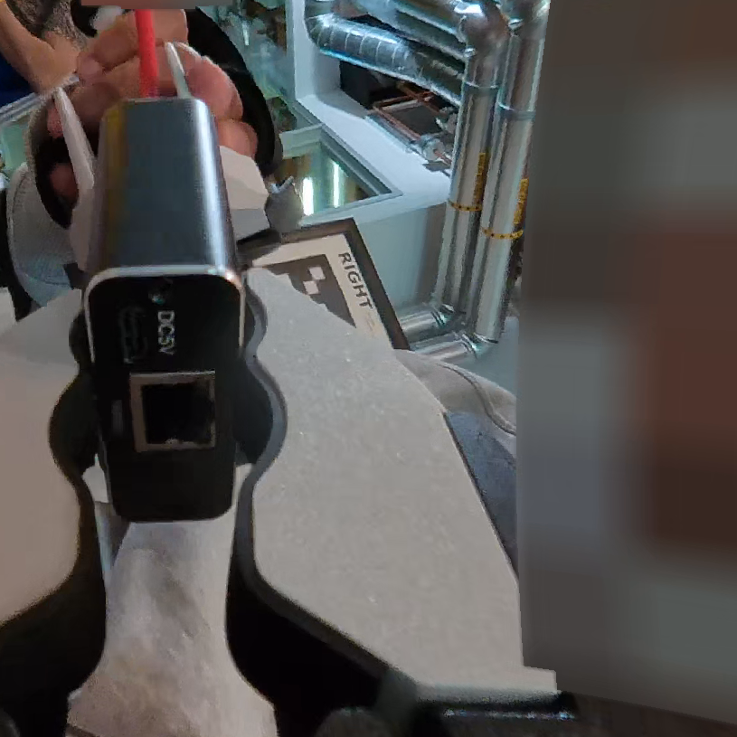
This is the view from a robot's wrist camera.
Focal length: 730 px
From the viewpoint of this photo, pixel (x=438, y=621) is 7.3 centimetres away.
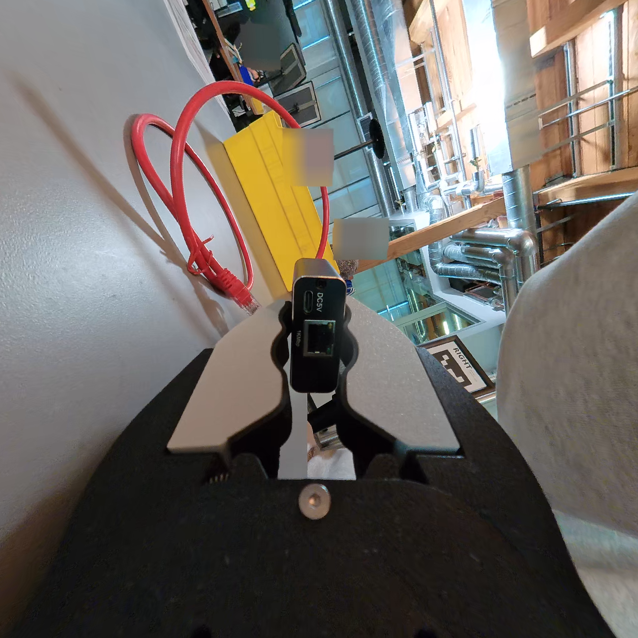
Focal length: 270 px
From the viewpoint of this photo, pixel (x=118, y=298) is 10.4 centimetres away.
